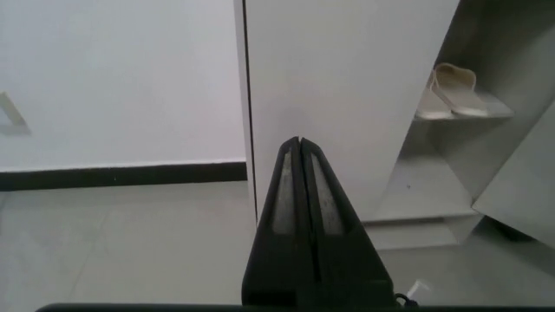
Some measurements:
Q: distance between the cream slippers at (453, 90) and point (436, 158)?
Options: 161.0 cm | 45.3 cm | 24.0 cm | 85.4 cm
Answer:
24.0 cm
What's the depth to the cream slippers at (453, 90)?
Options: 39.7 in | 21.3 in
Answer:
21.3 in
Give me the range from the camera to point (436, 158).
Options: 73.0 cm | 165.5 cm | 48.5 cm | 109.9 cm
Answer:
73.0 cm
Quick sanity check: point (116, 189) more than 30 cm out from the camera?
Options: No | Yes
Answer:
Yes
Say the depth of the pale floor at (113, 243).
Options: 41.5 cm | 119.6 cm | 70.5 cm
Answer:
70.5 cm
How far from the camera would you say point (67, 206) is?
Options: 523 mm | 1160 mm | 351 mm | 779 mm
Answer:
779 mm
